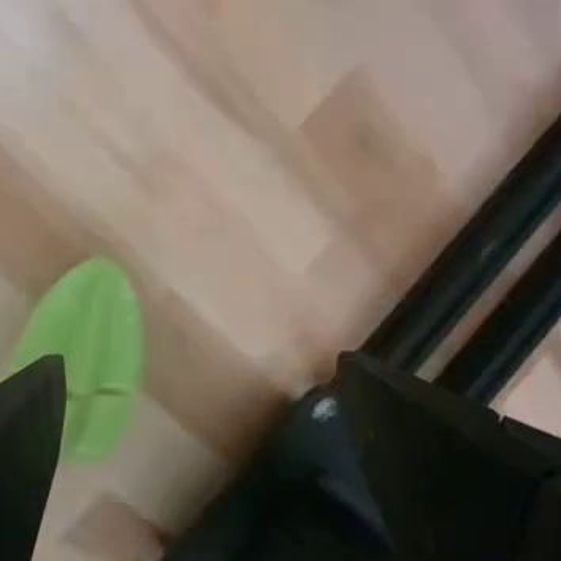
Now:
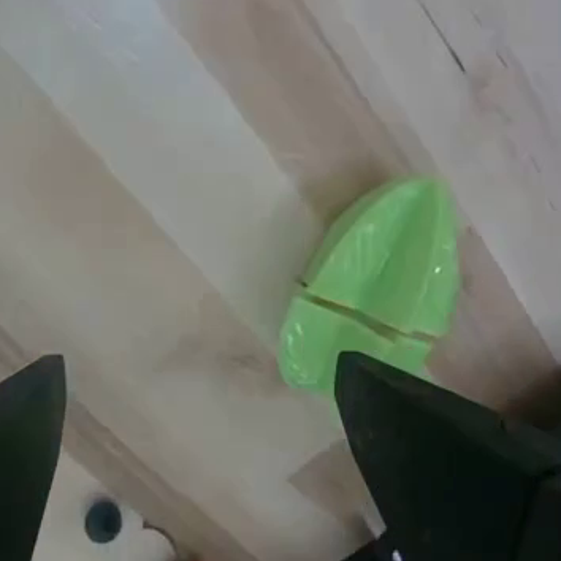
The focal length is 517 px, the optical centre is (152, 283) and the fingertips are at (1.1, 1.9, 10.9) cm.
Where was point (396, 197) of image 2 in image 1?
[68, 275]
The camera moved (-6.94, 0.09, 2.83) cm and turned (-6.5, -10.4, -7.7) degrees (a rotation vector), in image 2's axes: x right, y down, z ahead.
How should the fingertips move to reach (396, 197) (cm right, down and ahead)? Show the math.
Match in image 1: (68, 275)
Lens distortion: small
Corrected for the turn = (68, 275) rotated by (6.5, 10.4, 7.7) degrees = (168, 212)
Parallax in x = 168 - 396 = -228 px
Pixels from centre = 168 - 152 = 16 px
Depth = (focal length * move right - pixels from centre * move ahead) / parallax = (517 * (-6.94) - 16 * 2.83) / (-228) = (-3587.98 - 45.28) / (-228) = -3633.26 / (-228) = 15.9 cm
Right of the camera = (x - centre x) * depth / focal length = (396 - 152) * 15.9 / 517 = 7.5 cm
Down from the camera = (y - centre y) * depth / focal length = (197 - 283) * 15.9 / 517 = -2.6 cm
Offset = (right, down, depth) - fingertips = (7.5, -2.6, 15.9) - (1.1, 1.9, 10.9) = (6.4, -4.5, 5.0) cm
Between the fingers? no
